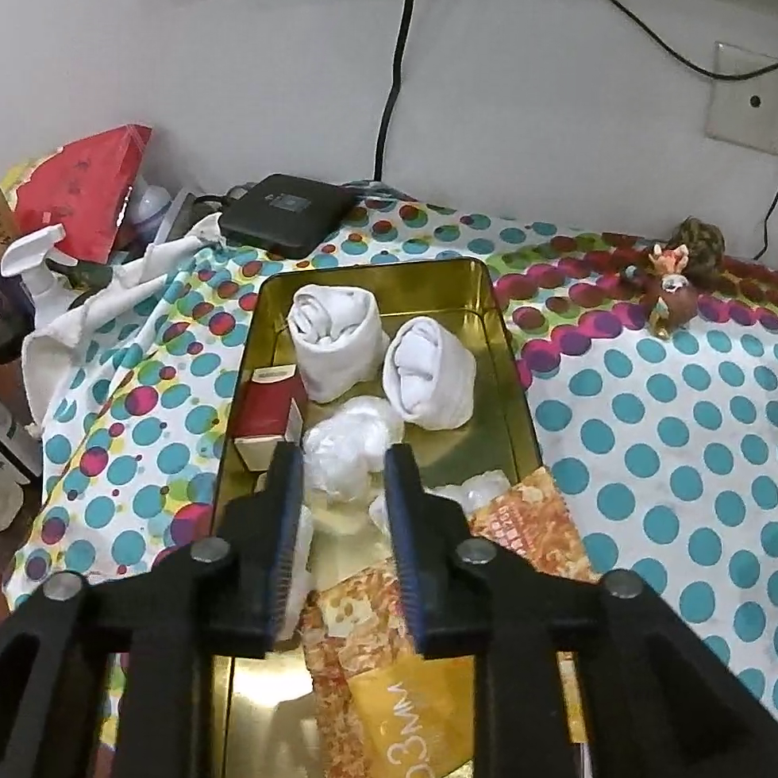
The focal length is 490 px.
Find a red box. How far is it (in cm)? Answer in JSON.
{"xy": [265, 413], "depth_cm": 26.6}
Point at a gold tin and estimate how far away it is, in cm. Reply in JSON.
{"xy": [493, 321], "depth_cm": 29.3}
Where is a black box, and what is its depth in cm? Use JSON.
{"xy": [286, 210], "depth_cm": 45.7}
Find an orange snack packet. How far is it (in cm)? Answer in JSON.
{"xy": [390, 690], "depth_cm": 14.2}
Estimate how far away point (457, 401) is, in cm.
26.9
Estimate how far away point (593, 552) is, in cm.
21.7
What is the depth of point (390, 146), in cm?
45.0
